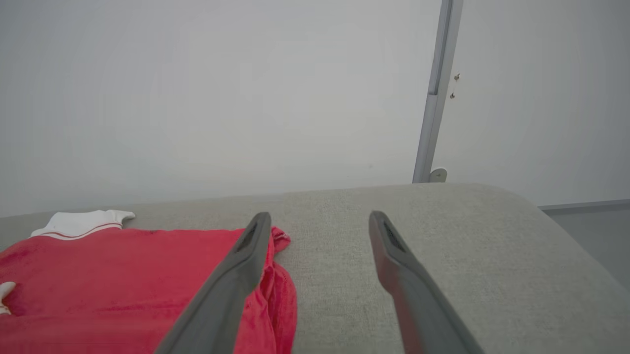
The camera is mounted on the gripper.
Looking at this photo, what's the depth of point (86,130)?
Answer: It's roughly 18.7 inches from the lens.
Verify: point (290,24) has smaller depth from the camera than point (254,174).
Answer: yes
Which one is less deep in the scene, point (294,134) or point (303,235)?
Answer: Point (303,235).
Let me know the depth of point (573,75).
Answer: Its depth is about 20.1 inches.
